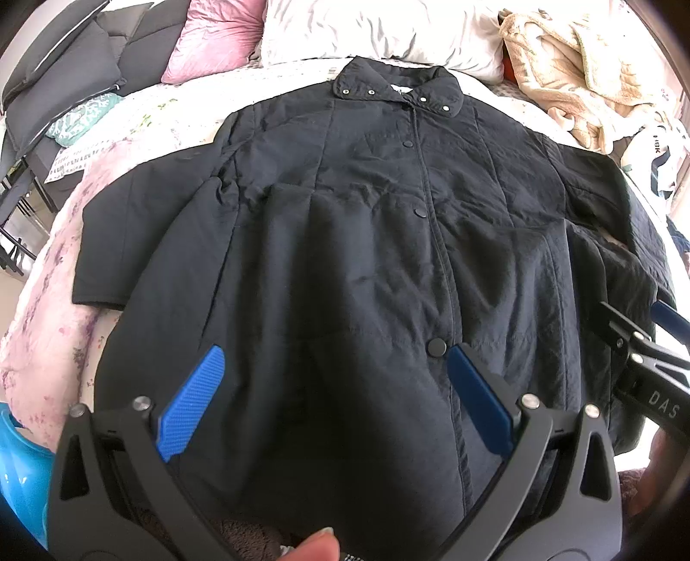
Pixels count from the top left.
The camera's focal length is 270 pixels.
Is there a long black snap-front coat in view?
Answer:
Yes
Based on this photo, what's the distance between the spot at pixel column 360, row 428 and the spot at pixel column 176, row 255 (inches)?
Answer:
9.4
